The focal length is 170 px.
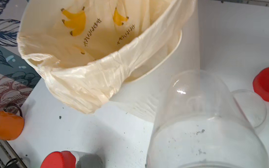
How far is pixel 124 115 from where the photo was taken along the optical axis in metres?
0.478

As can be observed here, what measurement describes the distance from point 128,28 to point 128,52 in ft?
0.965

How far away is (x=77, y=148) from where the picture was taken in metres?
0.503

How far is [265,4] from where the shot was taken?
441mm

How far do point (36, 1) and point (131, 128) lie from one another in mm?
325

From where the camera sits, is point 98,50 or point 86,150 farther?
point 86,150

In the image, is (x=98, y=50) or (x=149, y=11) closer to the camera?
(x=149, y=11)

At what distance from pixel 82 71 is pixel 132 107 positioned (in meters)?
0.139

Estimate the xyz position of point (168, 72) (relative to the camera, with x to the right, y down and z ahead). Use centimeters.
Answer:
(4.8, -1.4, 22.1)

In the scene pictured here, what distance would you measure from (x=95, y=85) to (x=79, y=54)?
0.145 metres

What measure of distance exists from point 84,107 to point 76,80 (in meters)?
0.045

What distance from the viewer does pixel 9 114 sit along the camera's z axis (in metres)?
0.606

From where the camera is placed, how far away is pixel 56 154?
1.152 feet

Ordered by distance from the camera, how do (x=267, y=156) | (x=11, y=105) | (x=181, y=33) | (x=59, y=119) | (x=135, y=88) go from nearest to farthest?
(x=181, y=33), (x=135, y=88), (x=267, y=156), (x=59, y=119), (x=11, y=105)

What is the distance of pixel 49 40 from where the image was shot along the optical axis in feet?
0.911

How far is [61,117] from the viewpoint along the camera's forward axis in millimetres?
578

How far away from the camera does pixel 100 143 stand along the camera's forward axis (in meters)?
0.475

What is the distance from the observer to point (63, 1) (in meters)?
0.325

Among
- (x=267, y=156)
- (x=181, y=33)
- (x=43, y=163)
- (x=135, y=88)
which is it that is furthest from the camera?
(x=43, y=163)

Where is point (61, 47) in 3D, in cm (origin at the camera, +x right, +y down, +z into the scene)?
(-11.7, -5.5, 28.5)

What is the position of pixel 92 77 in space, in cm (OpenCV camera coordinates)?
(-4.1, -0.6, 17.3)

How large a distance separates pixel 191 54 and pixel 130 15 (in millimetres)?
215

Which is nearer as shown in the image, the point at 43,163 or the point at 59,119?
the point at 43,163
